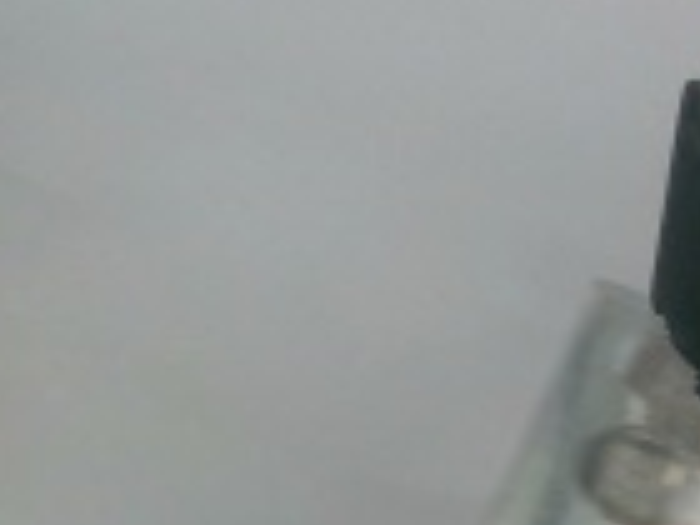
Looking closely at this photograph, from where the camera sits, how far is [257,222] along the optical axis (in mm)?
312

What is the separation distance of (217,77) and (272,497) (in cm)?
16.0

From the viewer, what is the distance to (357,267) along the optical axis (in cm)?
30.1

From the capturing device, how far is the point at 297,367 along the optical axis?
0.277 meters

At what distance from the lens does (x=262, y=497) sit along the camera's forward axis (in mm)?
251

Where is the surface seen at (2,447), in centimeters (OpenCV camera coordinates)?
(-8.4, 4.4, 25.7)

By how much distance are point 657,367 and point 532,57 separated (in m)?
0.203

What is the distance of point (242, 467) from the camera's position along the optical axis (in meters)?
0.257

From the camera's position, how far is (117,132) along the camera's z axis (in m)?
0.339

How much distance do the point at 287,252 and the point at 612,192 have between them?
97 mm

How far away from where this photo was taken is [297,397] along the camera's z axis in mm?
271

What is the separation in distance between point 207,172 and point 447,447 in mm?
115

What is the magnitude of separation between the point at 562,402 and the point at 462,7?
23.8 centimetres

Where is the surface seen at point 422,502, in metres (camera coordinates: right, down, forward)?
(0.015, 0.053, 0.252)

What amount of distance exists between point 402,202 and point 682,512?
0.163m

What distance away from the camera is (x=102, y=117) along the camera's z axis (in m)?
0.344

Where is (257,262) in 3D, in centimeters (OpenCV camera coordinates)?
(-2.6, 0.0, 30.2)

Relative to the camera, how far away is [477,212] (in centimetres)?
31.8
